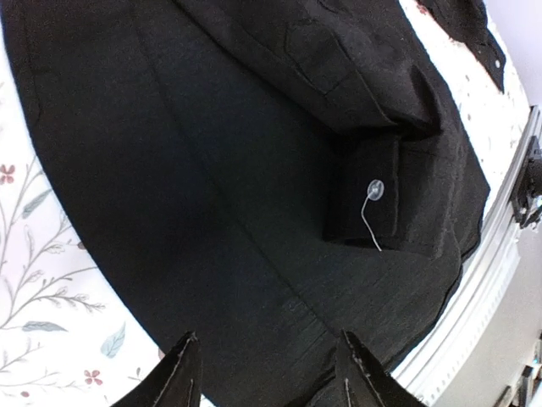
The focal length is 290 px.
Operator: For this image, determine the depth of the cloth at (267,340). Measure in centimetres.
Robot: 17.8 centimetres
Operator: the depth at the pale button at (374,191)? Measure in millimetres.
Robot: 150 millimetres
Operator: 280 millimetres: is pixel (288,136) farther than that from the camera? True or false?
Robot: False
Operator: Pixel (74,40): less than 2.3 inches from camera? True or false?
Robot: False
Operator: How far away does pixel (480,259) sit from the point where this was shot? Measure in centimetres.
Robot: 28.6 centimetres
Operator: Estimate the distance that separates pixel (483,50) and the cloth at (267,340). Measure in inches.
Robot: 18.3 inches
